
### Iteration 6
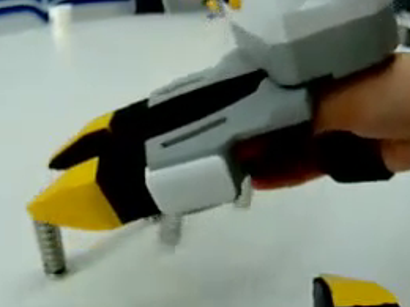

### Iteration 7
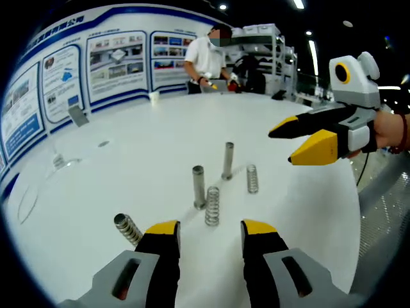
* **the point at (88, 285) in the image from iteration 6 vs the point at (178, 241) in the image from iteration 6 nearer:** The point at (88, 285) in the image from iteration 6.
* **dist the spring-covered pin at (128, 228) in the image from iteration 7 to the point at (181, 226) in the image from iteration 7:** 3 inches.
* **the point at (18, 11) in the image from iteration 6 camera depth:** 71 inches.
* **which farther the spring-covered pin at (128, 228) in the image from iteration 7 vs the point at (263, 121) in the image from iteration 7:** The point at (263, 121) in the image from iteration 7.
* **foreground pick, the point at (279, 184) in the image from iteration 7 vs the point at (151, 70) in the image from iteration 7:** The point at (279, 184) in the image from iteration 7.
